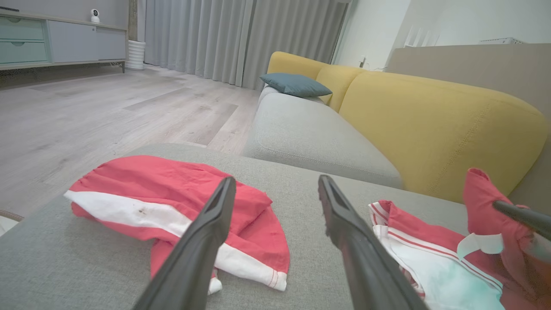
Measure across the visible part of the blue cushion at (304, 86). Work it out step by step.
Actual size ≈ 65.3 cm
Edges: (260, 76), (331, 93)
Apparent size = √((331 − 260)² + (93 − 76)²) = 73 px
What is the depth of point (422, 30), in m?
1.565
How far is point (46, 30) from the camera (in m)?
1.475
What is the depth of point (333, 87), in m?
1.859
